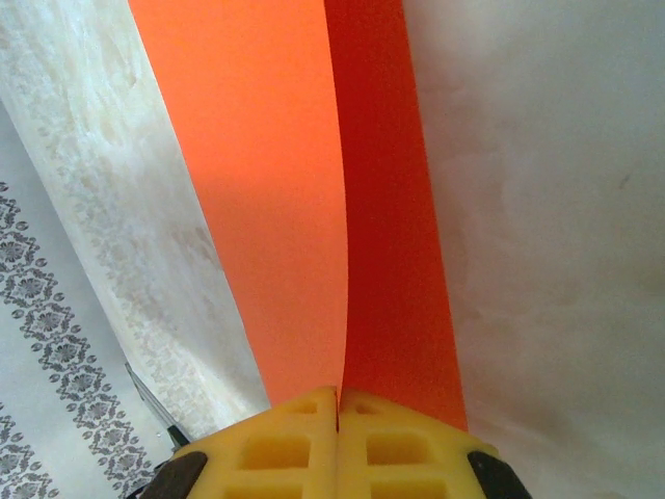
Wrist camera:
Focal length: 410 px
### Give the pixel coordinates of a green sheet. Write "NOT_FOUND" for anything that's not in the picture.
NOT_FOUND

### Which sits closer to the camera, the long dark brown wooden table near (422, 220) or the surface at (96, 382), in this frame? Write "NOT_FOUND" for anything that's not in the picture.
NOT_FOUND

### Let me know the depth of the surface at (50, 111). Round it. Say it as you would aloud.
Thirty-two centimetres.

